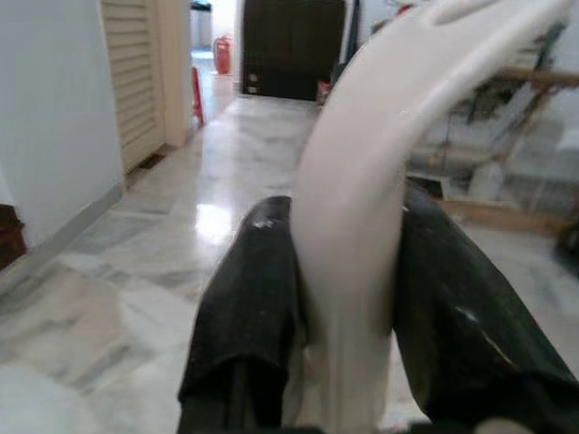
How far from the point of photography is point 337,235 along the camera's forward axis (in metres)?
0.06

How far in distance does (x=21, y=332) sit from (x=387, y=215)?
1206mm

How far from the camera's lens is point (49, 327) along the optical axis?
1013mm

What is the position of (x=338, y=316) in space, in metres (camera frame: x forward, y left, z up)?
(0.070, -0.009, -0.018)

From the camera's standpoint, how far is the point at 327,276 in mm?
66

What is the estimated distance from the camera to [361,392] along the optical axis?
0.287ft

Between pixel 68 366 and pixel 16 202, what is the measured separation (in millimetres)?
494

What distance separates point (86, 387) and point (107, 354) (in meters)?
0.09

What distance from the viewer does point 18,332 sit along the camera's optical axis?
99.0 centimetres

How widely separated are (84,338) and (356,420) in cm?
109.1

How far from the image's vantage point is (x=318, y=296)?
69 mm

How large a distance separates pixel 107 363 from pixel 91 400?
9.2cm

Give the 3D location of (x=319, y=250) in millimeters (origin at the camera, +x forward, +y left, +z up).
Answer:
(65, -5, -6)

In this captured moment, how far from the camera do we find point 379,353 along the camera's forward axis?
0.08 meters

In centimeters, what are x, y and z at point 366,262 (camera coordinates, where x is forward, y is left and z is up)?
(6.5, -1.3, -0.8)

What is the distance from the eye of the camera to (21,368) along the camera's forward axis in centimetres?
91.1

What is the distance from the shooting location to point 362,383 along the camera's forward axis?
0.09 metres
